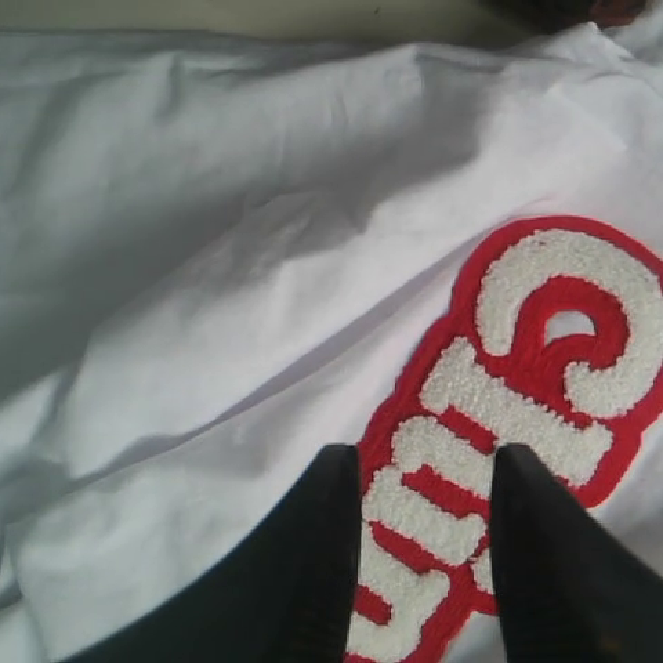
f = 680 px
Is the red lettering @ 536,373 positioned to the left or right of the gripper in this frame? Tell me briefly.

Hmm, right.

how far forward along the gripper's pointing direction is the red lettering @ 536,373 relative to the finger tips
Tell me briefly.

Around 12.6 cm to go.

